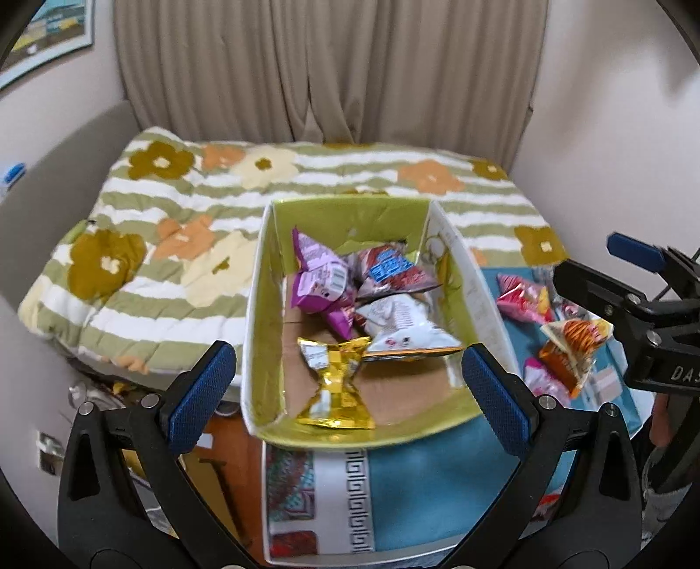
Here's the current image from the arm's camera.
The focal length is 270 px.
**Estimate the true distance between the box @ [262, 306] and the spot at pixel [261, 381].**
7.9 cm.

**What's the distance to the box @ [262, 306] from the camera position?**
27.4 cm.

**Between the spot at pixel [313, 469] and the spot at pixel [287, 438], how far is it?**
11.1 cm.

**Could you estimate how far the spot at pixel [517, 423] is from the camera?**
6.2 cm.

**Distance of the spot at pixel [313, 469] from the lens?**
25.6 cm.

